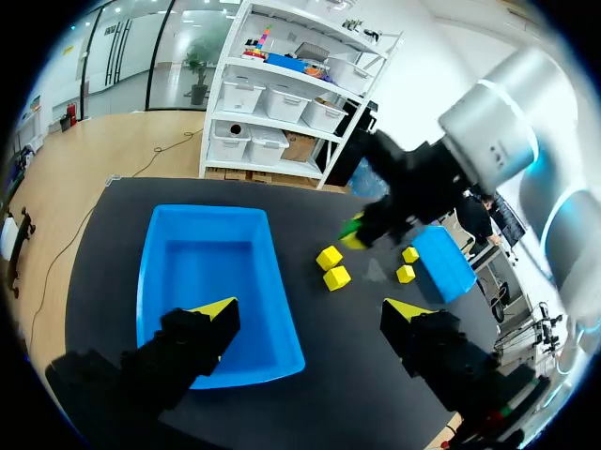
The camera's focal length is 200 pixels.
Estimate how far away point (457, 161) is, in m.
0.140
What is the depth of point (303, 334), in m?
0.259
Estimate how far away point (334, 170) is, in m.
1.901
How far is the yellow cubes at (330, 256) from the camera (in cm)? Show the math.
Real size: about 4.1 cm
Endpoints: (319, 265), (337, 251)
Size in the image = sqrt((337 - 319)^2 + (265 - 251)^2) = 23 px
Depth = focal length * real size / size in the image = 200 * 4.1 / 23 = 35.7 cm
